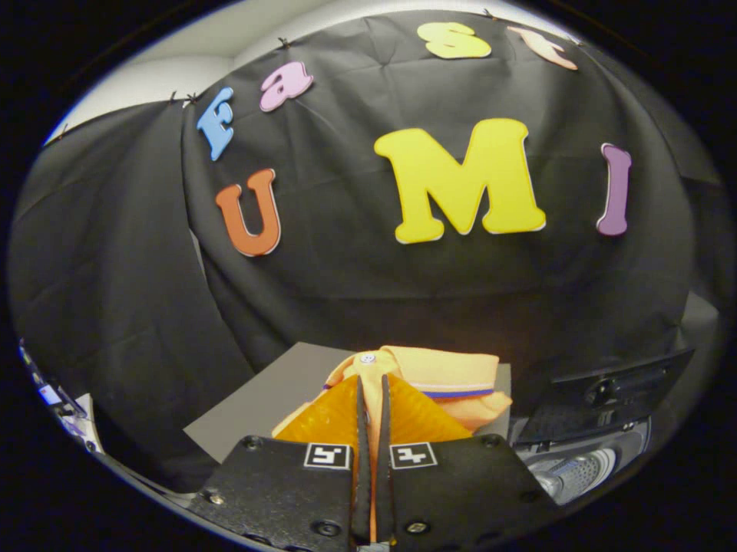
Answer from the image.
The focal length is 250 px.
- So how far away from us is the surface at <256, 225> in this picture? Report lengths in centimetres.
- 74.4 centimetres.
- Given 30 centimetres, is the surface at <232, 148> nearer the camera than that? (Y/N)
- N
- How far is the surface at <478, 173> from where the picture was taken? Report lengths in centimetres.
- 45.2 centimetres or so.
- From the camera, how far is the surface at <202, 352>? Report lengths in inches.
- Around 32.1 inches.
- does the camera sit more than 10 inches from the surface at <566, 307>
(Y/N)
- Y
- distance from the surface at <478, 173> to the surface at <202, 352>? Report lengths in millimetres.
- It's about 1181 millimetres.
